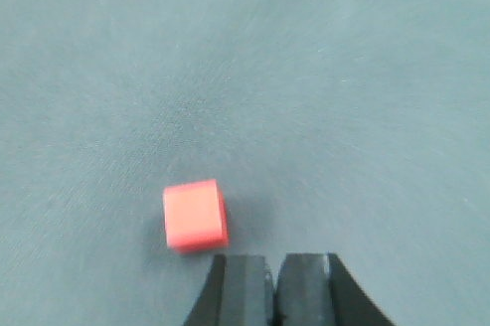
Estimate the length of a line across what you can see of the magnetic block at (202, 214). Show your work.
True span ≈ 3.9 cm
Endpoints: (165, 220), (225, 212)
Span in pixels = √((225 − 165)² + (220 − 212)²) = 61 px
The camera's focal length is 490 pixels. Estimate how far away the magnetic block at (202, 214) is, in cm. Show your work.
Distance from the camera = focal length × true span / span in pixels = 490 × 3.9 / 61 = 31.3 cm
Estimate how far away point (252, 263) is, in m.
0.11
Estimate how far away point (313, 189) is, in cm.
36.1
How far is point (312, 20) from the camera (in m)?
0.43
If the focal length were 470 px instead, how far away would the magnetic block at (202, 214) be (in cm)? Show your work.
Distance from the camera = focal length × true span / span in pixels = 470 × 3.9 / 61 = 30.0 cm
